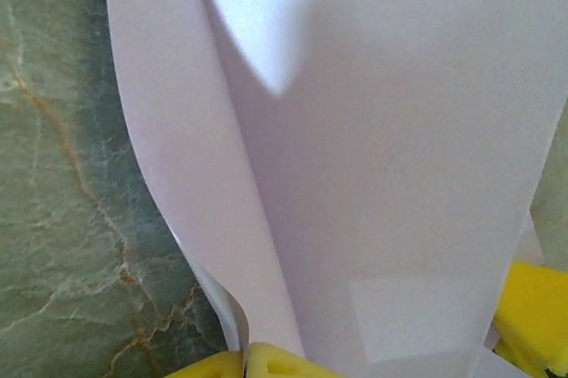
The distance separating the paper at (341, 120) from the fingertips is 6.2 centimeters.
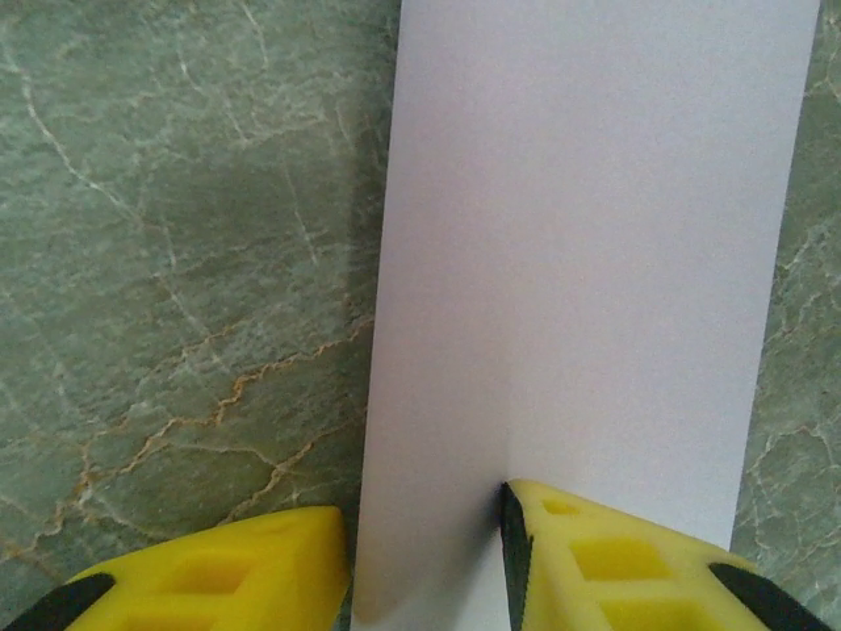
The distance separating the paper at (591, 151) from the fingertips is 7.1 centimeters.
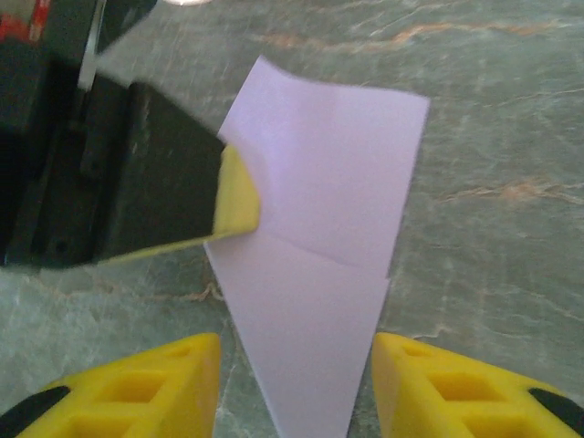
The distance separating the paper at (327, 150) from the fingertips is 12.1 centimeters.
